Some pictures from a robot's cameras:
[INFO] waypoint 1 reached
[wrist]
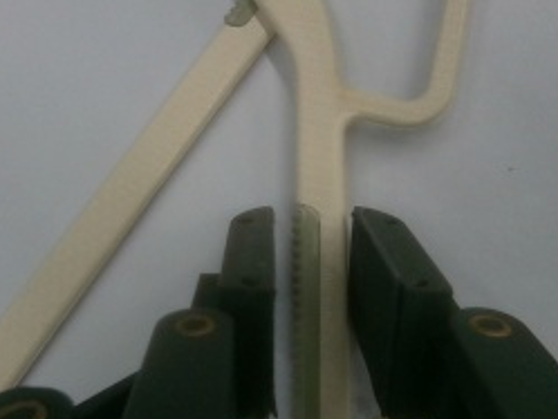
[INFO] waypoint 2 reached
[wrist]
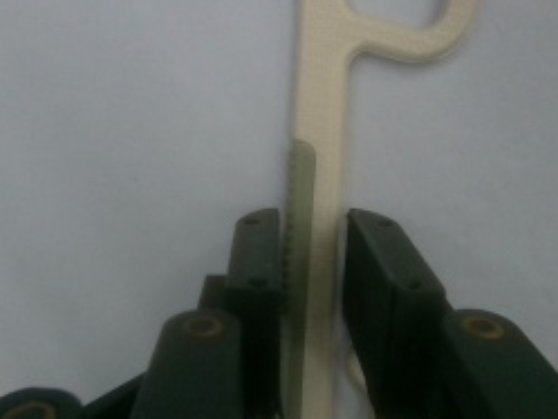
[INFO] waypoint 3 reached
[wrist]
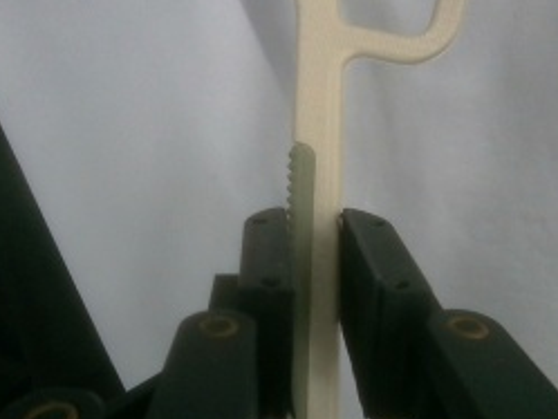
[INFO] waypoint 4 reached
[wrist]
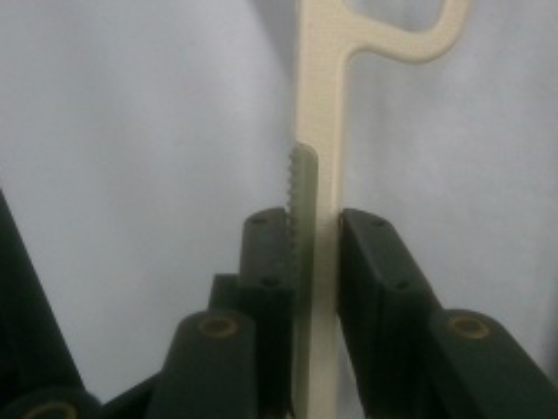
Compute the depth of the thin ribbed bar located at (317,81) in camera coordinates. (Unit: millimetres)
92 millimetres
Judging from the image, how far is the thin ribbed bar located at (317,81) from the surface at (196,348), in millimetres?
54 millimetres
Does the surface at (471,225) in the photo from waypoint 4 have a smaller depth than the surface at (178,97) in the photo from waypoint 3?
Yes
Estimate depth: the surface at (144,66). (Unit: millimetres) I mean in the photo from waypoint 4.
135 millimetres
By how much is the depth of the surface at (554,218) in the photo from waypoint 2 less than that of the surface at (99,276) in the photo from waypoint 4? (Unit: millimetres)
29 millimetres
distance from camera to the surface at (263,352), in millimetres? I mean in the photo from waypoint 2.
71 millimetres
